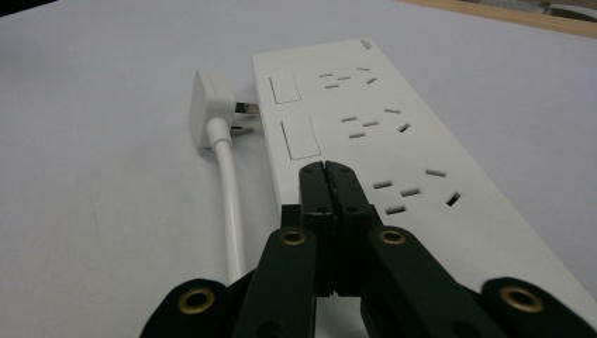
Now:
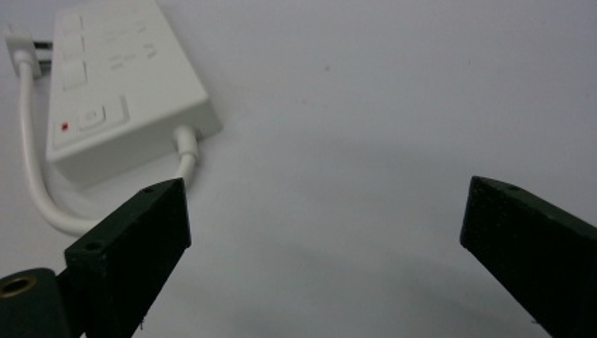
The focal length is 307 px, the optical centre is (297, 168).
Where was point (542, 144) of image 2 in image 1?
out of view
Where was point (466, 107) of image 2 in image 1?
out of view
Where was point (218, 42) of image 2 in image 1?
[490, 156]
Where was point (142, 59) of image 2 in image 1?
[440, 207]
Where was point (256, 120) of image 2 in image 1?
out of view
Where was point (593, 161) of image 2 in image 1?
out of view
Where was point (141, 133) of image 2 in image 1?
out of view
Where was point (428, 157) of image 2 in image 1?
out of view
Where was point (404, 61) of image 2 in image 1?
out of view
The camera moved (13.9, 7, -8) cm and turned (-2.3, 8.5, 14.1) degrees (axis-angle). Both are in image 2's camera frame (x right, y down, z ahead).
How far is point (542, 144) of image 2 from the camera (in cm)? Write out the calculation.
In image 1: out of view, so can't triangulate
Depth ≈ 15.3 cm
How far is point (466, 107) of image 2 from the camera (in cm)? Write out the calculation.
In image 1: out of view, so can't triangulate
Depth ≈ 17.6 cm
